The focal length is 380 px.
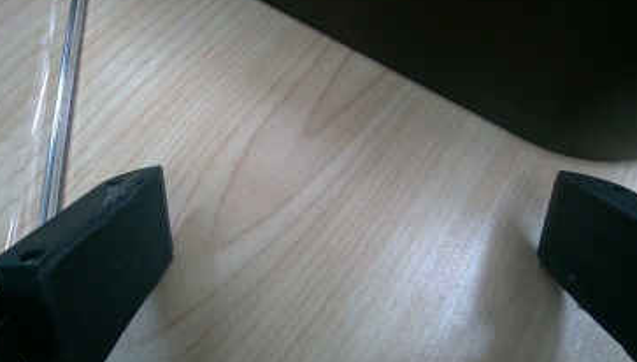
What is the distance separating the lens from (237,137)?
109 millimetres

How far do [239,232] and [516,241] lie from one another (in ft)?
0.23

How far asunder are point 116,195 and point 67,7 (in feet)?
0.33

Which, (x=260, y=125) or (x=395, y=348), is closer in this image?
(x=395, y=348)

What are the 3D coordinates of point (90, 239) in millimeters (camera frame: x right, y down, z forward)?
(-36, 9, 60)

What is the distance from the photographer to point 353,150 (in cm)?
10.7

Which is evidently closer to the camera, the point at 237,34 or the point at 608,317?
the point at 608,317

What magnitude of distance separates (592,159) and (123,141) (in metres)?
0.13

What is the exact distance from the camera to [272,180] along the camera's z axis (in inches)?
4.08

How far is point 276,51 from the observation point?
0.398ft

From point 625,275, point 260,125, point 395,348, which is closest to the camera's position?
point 625,275

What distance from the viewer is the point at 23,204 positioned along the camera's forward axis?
0.10 metres

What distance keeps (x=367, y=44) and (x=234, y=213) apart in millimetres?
63

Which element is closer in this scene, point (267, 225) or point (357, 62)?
point (267, 225)

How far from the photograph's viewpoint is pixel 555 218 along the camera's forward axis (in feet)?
0.26

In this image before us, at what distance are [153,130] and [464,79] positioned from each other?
0.290ft

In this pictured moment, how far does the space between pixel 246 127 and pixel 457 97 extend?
62mm

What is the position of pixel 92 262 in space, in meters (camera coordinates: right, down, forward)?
(-0.036, 0.013, 0.061)

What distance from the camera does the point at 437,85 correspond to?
0.362 feet

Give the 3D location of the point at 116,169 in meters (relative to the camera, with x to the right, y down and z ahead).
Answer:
(-0.056, -0.003, 0.105)

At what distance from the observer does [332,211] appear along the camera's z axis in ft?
0.33

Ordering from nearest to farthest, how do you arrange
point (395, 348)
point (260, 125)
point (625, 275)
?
point (625, 275) → point (395, 348) → point (260, 125)

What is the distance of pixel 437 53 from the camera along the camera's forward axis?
3.98 inches
